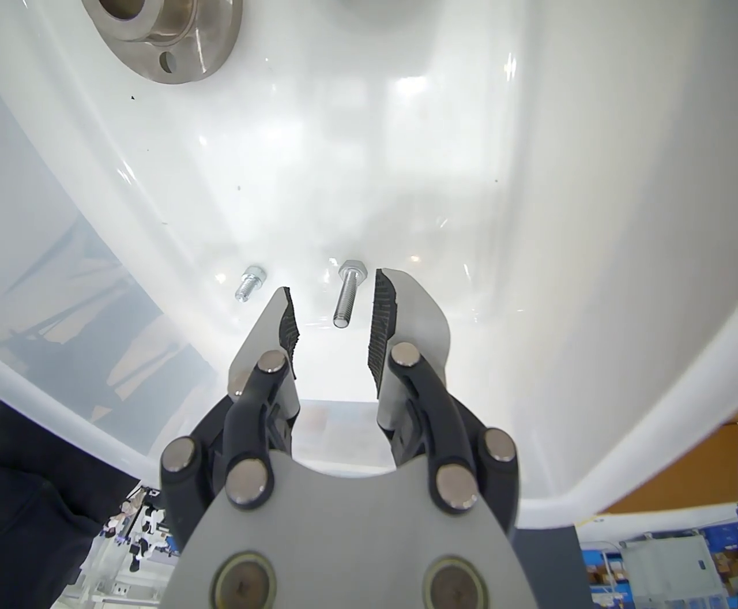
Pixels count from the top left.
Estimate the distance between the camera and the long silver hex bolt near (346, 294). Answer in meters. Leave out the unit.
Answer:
0.14
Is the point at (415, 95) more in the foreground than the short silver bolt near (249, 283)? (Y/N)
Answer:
Y
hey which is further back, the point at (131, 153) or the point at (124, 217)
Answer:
point at (124, 217)
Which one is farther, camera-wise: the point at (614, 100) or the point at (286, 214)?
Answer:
point at (286, 214)
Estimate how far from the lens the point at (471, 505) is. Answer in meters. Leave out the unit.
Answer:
0.05
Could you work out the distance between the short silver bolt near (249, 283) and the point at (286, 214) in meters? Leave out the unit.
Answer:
0.05
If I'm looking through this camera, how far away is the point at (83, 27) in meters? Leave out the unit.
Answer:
0.09
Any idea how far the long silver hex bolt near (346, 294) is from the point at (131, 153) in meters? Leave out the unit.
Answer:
0.12
